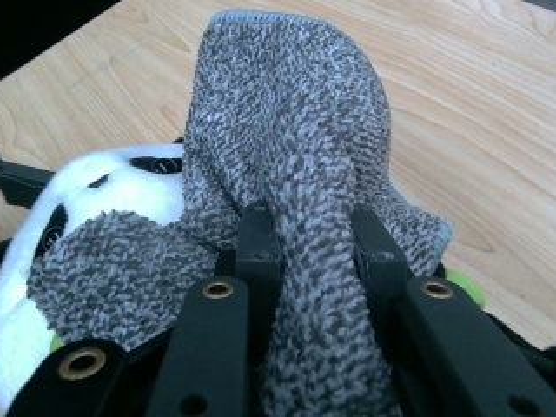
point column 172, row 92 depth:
12in
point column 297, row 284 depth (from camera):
3in
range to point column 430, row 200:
9in
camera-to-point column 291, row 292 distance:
3in
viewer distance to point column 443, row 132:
10in
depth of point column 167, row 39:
13in
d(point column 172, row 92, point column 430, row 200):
8in
